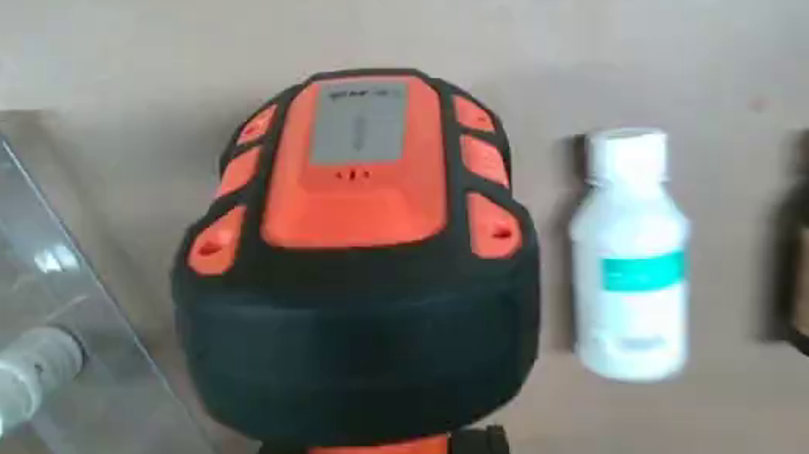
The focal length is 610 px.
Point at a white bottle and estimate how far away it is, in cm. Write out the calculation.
Location: (628, 231)
Edges: (573, 255), (686, 255)
Span in pixels = 686 − 573 = 113 px
Physical span ≈ 4.3 cm
Distance = focal length × physical span ÷ span in pixels = 610 × 4.3 ÷ 113 = 23.2 cm
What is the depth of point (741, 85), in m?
0.247
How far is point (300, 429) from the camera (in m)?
0.079
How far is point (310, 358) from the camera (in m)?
0.075
